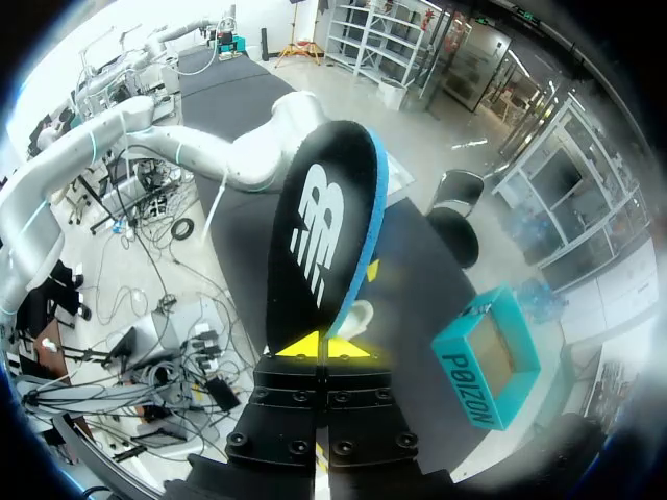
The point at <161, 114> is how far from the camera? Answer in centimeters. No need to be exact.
190
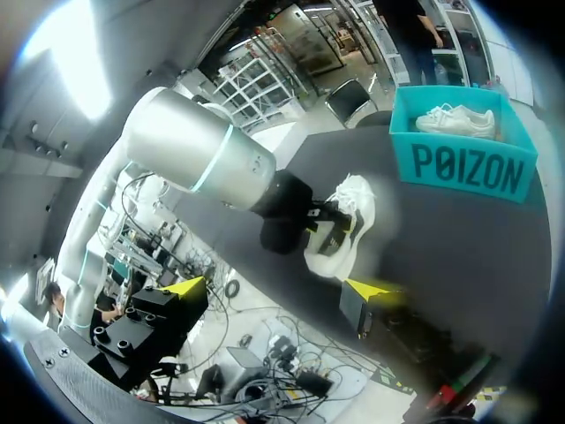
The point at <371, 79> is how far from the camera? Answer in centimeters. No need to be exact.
254
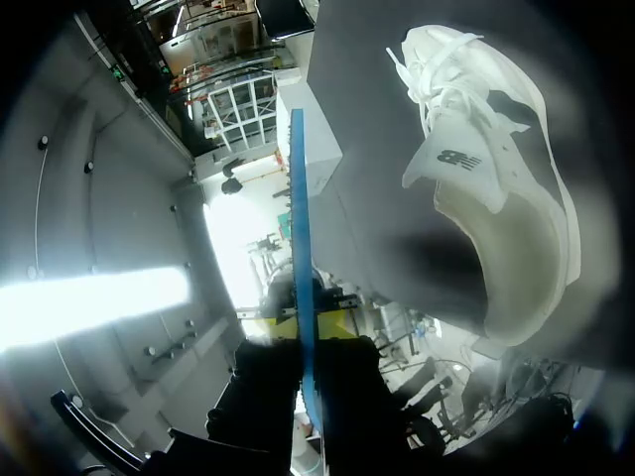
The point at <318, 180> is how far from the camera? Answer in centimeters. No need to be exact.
68
